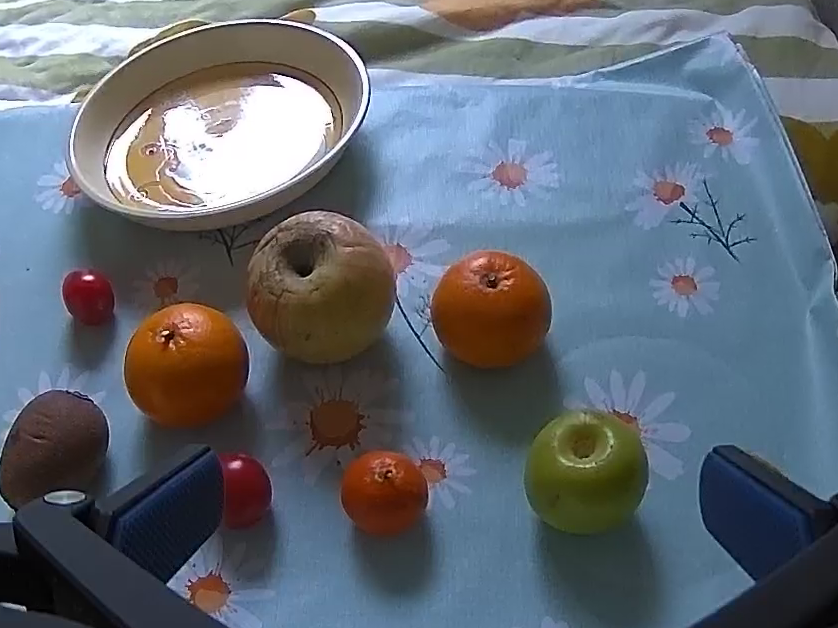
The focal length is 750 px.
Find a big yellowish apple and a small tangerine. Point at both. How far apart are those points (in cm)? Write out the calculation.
Big yellowish apple: at (319, 285), depth ≈ 32.6 cm
Small tangerine: at (384, 491), depth ≈ 29.7 cm
Difference in the image plane ≈ 9.0 cm
Depth difference = 32.6 - 29.7 = 2.9 cm
Total distance = √(difference in the image plane² + depth difference²) = √(9.0² + 2.9²) = 9.5 cm
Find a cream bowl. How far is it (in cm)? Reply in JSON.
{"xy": [346, 101], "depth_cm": 47.4}
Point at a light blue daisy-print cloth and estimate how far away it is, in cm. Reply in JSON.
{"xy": [606, 220], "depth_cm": 43.0}
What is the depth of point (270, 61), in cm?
51.1
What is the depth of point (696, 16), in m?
0.864
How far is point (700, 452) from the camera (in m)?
0.335
